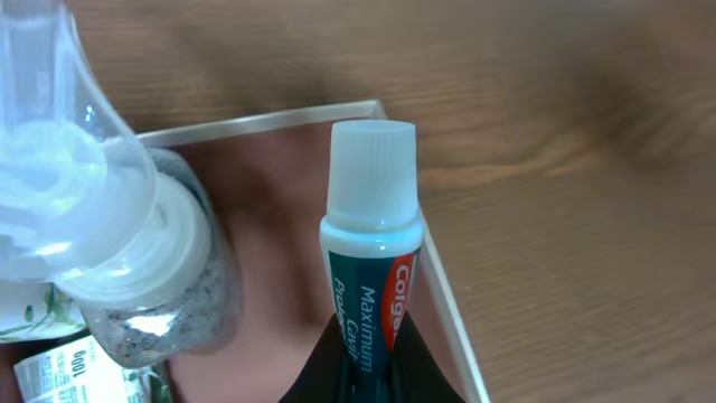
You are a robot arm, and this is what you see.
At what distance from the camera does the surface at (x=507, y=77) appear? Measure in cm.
32.6 centimetres from the camera.
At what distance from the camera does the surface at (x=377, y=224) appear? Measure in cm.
6.5 centimetres from the camera.
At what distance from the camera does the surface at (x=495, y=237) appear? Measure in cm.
27.2 centimetres from the camera.
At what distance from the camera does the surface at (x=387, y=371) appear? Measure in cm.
7.3 centimetres from the camera.
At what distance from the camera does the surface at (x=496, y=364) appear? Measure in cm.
24.2 centimetres from the camera.
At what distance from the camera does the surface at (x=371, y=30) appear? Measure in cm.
30.9 centimetres from the camera.
